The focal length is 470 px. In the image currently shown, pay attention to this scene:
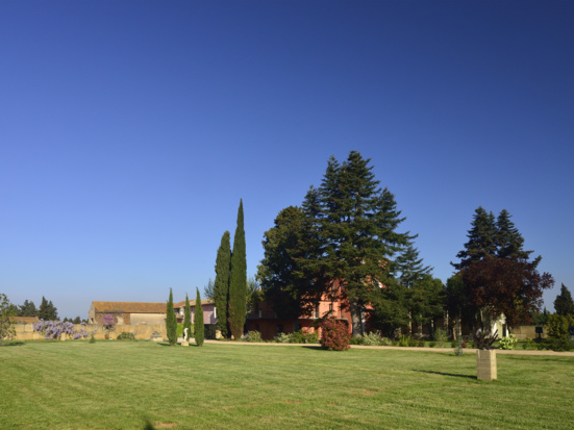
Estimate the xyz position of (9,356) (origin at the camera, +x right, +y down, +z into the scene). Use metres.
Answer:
(-14.16, 7.25, 23.95)

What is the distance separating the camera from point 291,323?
162ft

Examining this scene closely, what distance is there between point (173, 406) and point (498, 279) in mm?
31541

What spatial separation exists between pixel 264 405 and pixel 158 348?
23592mm

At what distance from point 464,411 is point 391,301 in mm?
28061

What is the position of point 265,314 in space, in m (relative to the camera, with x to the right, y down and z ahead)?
(-2.41, 11.05, 51.68)

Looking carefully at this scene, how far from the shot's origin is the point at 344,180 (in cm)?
3982

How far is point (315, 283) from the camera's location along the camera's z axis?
134ft

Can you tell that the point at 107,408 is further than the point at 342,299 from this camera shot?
No

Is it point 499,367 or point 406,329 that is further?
point 406,329

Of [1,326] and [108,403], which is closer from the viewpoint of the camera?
[108,403]

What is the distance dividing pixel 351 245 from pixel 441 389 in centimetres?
2596

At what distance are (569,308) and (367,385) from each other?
60.0 m

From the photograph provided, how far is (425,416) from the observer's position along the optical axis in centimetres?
848

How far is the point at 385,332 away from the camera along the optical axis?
135 ft

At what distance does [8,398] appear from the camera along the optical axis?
10.9 m

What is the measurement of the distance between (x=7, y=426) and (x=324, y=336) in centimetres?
2166

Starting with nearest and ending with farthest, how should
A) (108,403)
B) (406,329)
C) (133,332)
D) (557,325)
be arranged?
(108,403), (557,325), (406,329), (133,332)

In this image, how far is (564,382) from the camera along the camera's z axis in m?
12.6

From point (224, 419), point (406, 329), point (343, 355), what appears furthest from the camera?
point (406, 329)

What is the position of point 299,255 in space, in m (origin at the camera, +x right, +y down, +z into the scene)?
(1.18, 3.84, 44.06)

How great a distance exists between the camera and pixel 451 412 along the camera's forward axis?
8.83 m

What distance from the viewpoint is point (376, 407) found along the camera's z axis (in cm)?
942
